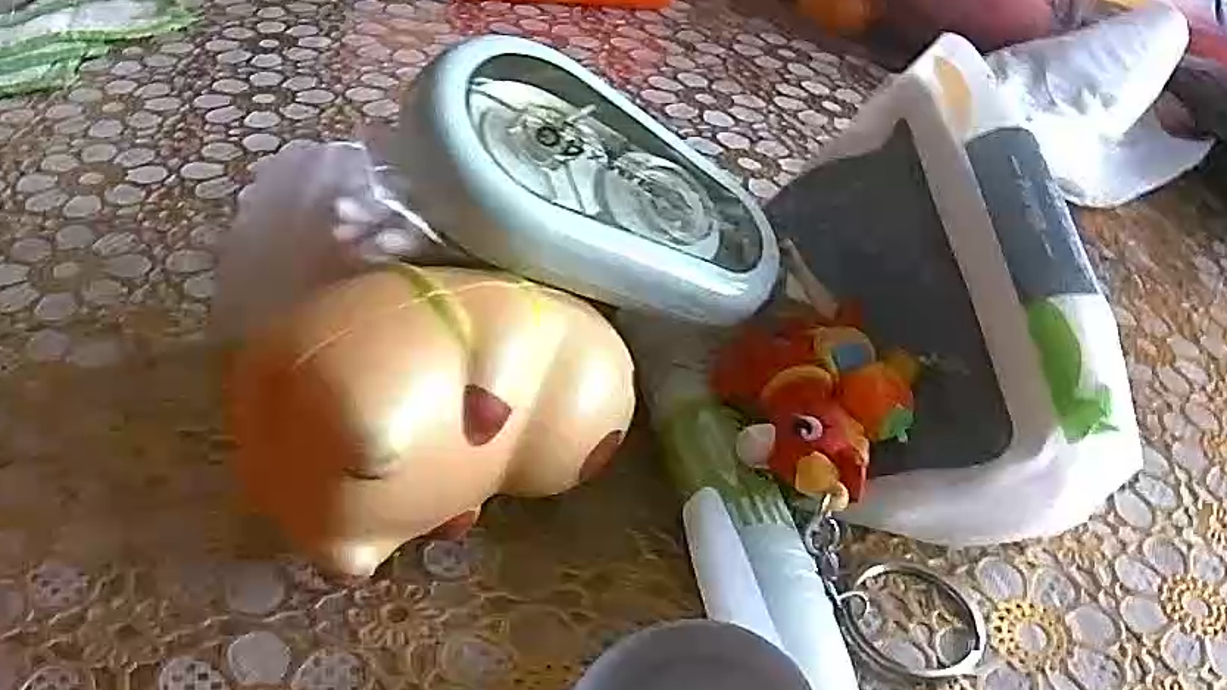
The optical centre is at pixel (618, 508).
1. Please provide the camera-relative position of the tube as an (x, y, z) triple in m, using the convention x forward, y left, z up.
(0.184, -0.028, -0.014)
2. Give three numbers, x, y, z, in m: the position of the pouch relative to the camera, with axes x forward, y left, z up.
(0.206, -0.074, 0.031)
